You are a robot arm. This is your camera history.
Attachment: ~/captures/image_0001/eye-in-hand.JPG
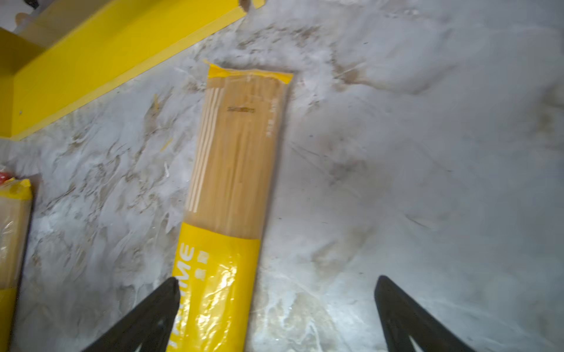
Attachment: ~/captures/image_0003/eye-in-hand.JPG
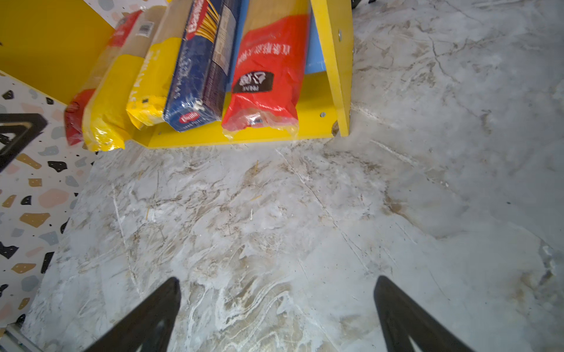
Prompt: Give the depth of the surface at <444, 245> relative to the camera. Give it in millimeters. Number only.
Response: 224

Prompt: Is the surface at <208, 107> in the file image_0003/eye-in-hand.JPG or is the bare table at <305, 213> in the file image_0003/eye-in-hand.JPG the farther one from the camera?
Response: bare table at <305, 213> in the file image_0003/eye-in-hand.JPG

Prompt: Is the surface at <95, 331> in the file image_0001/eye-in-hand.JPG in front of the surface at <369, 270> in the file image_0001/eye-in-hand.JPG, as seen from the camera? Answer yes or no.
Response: no

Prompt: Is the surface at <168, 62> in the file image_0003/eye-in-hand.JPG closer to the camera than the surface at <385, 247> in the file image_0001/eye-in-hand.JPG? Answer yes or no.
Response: no

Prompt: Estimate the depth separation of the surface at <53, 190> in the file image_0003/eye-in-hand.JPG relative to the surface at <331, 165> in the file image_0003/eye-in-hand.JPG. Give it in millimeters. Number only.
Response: 288

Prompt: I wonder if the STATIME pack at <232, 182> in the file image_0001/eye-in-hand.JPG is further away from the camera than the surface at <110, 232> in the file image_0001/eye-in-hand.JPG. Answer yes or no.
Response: no

